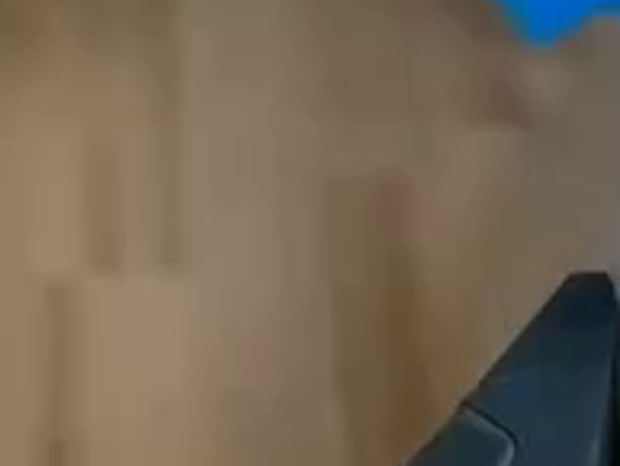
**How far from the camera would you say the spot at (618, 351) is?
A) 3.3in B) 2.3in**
A

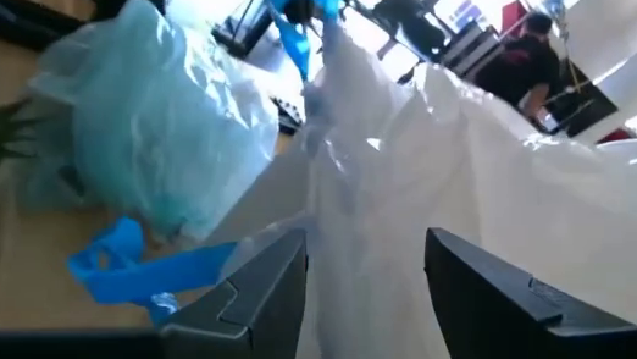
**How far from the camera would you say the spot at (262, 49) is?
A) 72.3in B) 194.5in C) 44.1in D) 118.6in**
D

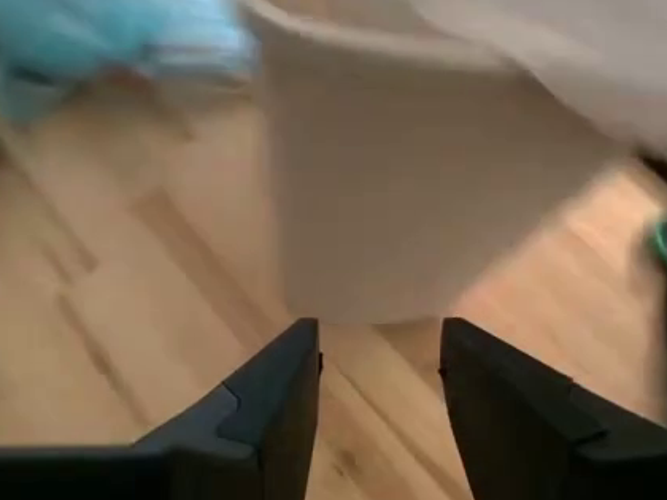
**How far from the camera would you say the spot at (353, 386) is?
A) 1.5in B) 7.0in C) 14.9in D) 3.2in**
C

